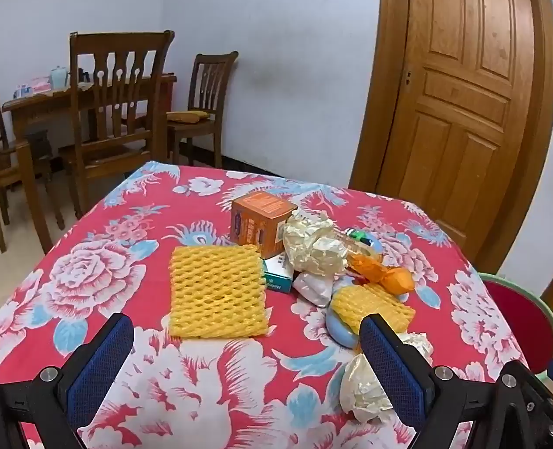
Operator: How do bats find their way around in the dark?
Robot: Many bats make high-pitched sounds and listen for the echoes.
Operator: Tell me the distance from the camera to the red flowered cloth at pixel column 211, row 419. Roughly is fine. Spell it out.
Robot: five inches
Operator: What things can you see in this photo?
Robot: There is a flowered cloth with an orange box, yellow foam netting and crumpled wrapping on it, plus wooden chairs, a table and a door behind.
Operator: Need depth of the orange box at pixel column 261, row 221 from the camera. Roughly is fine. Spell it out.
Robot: nine inches
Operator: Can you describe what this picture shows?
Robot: A gripper reaches toward a small pile of mixed items on a red flowered cloth, in a room with wooden furniture and a wooden door.
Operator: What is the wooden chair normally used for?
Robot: Sitting on
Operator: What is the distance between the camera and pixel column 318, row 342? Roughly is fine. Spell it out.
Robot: eight inches
